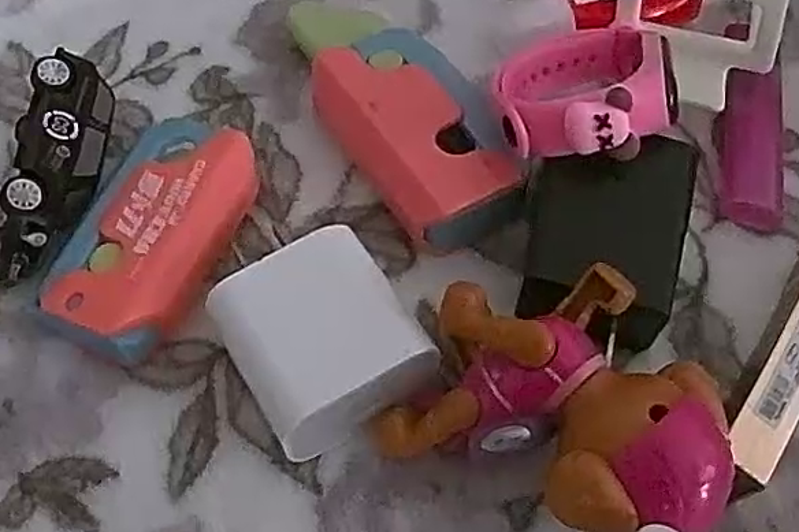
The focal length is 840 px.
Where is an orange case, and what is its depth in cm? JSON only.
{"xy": [152, 244], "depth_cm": 21.4}
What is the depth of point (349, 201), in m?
0.238
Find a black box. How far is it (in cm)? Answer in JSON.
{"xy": [610, 244], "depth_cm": 19.5}
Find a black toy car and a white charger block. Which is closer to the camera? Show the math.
Black toy car: at (45, 162), depth ≈ 22.1 cm
White charger block: at (319, 360), depth ≈ 19.0 cm
Depths: 19.0 < 22.1
Closer: white charger block
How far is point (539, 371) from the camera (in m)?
0.179
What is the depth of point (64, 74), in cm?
23.2
